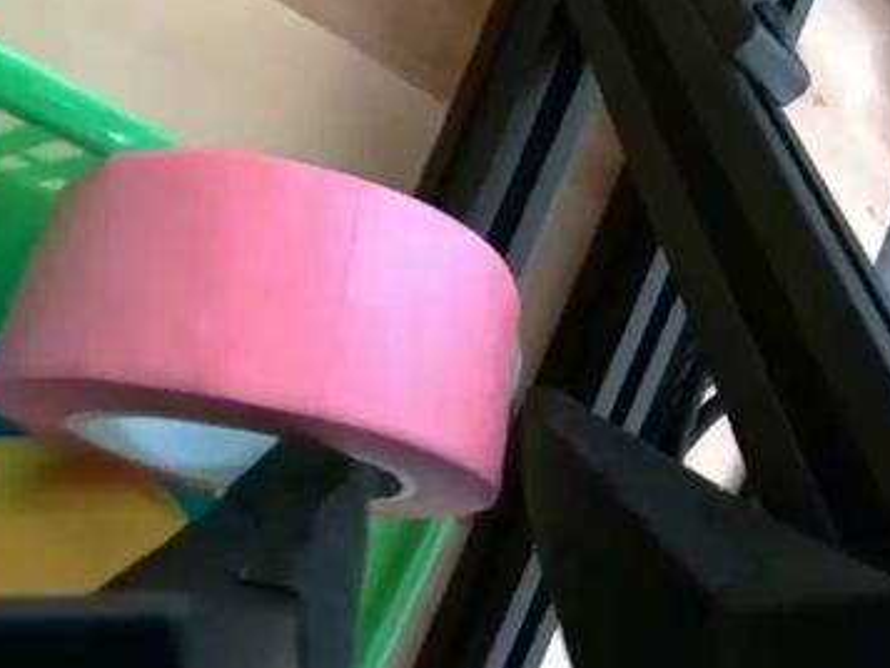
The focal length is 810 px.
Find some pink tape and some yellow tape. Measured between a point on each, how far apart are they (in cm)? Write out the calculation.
Pink tape: at (260, 295), depth ~ 7.2 cm
Yellow tape: at (6, 517), depth ~ 9.7 cm
Offset in the image plane ~ 4.4 cm
Depth offset = 9.7 - 7.2 = 2.5 cm
Distance = sqrt(offset in the image plane**2 + depth offset**2) = sqrt(4.4**2 + 2.5**2) = 5.1 cm
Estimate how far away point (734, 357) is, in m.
0.10
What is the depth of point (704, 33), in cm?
12.6
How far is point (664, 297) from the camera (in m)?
0.20
